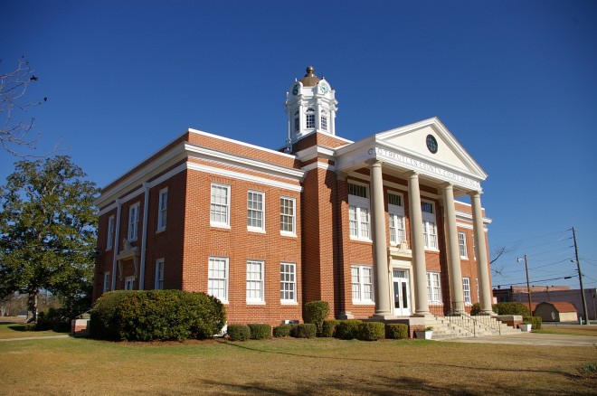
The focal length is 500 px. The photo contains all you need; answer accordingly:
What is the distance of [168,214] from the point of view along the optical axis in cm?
2439

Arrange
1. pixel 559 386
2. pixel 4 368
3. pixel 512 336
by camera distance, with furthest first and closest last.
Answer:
pixel 512 336
pixel 4 368
pixel 559 386

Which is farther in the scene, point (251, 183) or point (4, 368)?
point (251, 183)

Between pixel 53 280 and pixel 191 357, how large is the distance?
1096 inches

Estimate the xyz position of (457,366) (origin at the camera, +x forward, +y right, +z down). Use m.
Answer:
(12.77, 4.08, 4.33)

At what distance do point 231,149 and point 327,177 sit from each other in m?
5.56

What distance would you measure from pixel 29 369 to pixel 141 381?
3.80 metres

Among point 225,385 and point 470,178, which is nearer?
point 225,385

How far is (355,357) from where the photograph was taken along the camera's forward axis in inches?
596

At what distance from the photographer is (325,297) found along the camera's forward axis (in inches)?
991

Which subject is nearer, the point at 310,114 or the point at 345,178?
the point at 345,178

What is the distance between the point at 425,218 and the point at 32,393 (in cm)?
2792

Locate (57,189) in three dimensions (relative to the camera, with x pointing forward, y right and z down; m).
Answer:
(42.12, -20.43, -0.73)

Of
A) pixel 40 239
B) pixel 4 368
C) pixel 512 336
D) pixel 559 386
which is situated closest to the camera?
pixel 559 386

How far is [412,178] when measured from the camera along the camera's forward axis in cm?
2759

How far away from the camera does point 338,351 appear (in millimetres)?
17094

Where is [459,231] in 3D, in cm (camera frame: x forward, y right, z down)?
(3928, 1269, 268)

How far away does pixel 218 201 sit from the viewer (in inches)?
956

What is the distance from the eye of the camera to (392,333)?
2181 cm

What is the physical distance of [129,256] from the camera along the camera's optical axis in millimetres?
27312

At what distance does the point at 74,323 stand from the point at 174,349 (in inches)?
367

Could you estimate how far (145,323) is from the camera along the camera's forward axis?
1819cm

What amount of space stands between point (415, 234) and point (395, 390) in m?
17.5
